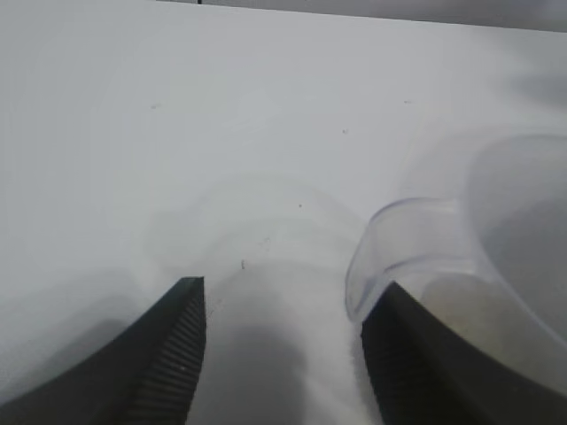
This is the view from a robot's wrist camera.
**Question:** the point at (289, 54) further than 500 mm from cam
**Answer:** nope

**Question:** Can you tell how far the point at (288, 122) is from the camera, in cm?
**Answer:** 23.4 cm

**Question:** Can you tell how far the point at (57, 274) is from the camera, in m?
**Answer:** 0.152 m

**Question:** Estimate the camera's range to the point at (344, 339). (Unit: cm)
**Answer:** 15.3 cm

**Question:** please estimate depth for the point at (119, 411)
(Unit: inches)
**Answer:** 2.5 in

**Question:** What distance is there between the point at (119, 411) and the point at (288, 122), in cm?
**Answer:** 18.5 cm

